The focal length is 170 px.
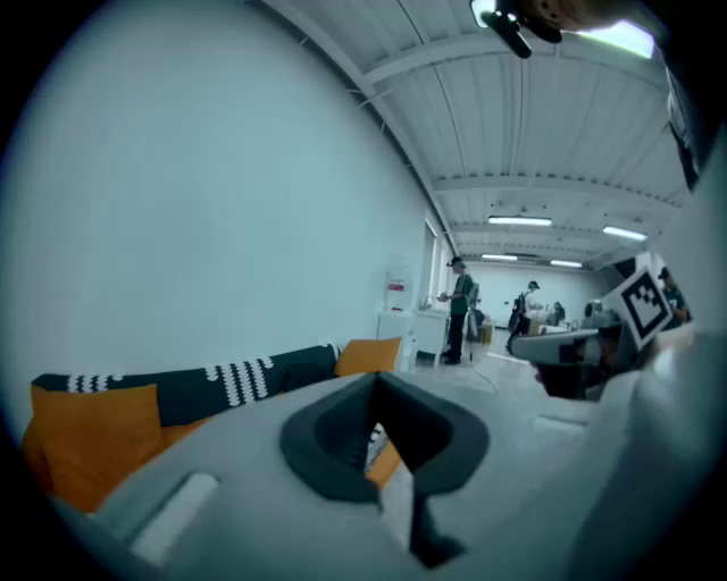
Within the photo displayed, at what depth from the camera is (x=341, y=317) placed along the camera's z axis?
4.810 feet

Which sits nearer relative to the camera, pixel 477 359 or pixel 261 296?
pixel 261 296

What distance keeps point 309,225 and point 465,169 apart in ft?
9.682

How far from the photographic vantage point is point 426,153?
2.247 meters

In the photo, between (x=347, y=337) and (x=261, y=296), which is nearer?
(x=261, y=296)

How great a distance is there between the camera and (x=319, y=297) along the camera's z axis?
1238 mm

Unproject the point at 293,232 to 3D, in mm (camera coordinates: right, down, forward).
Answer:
(-471, -358, 1000)

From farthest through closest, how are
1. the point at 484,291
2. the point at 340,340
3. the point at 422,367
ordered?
the point at 484,291 → the point at 422,367 → the point at 340,340

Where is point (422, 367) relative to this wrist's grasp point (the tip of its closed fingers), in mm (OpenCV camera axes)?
(1021, 1462, 2947)

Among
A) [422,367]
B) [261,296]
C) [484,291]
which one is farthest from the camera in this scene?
[484,291]

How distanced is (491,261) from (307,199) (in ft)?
21.863

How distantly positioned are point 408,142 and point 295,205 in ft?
6.708

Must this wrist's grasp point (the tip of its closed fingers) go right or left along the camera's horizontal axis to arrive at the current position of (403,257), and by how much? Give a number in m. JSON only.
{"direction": "right", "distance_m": 0.505}

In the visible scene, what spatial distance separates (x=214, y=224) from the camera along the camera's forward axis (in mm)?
607

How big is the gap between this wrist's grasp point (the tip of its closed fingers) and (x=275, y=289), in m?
0.991

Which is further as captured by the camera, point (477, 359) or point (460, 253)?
point (460, 253)

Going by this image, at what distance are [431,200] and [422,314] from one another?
2.633 metres

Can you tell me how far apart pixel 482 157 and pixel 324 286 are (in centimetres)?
302.6

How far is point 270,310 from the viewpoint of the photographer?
914 millimetres

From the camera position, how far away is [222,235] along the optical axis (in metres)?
0.649

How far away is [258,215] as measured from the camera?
794 millimetres

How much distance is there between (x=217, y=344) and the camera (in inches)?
25.60

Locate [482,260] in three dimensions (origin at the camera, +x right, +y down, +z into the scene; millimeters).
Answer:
(4198, -1050, 5626)

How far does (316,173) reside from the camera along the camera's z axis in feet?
3.535

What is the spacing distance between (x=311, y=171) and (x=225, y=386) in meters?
1.395

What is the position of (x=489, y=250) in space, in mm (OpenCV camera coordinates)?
(4183, -1343, 5176)

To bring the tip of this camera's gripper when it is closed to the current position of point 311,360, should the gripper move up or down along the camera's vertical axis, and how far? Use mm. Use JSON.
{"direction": "down", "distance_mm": 457}
